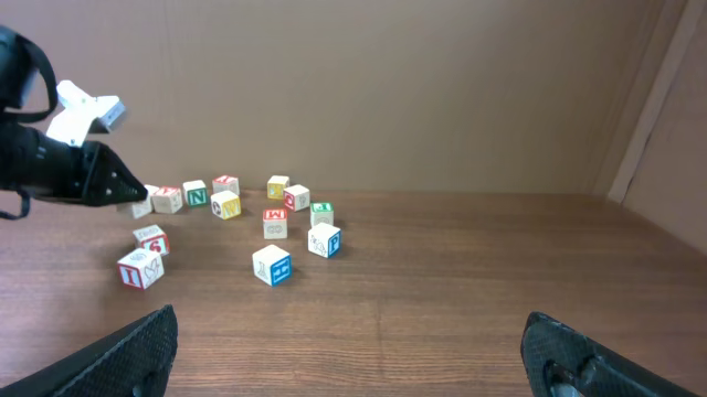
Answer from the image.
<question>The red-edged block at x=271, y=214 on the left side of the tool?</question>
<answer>yes</answer>
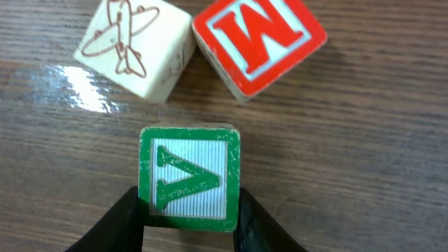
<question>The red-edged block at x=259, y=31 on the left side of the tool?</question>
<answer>no</answer>
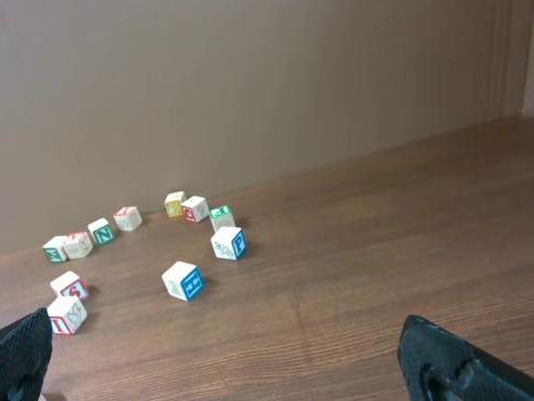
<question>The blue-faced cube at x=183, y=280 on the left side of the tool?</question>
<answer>yes</answer>
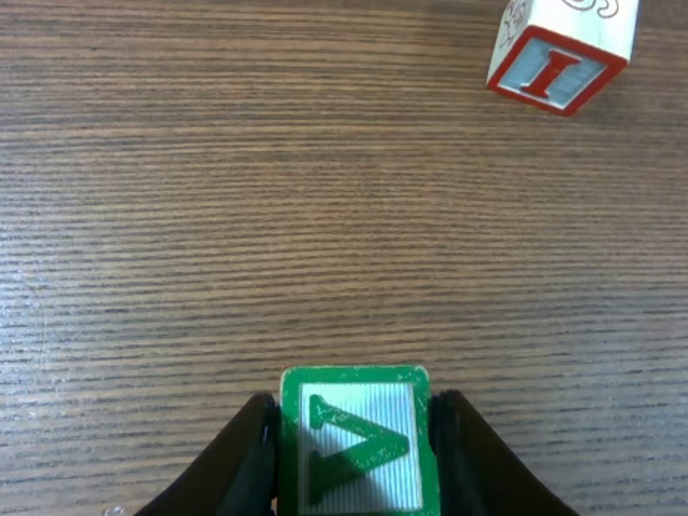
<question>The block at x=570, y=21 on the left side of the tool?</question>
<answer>no</answer>
